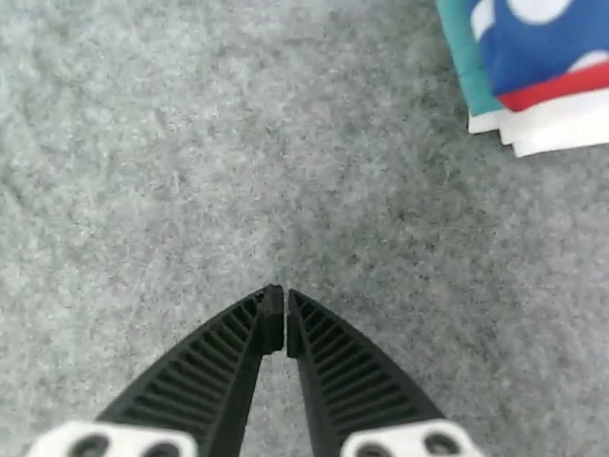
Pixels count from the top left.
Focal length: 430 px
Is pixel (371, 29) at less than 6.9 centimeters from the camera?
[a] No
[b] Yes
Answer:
[a]
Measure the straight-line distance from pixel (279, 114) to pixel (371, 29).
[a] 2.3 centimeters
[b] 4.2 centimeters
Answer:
[b]
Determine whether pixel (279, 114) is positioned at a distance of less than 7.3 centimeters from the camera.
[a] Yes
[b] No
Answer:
[b]
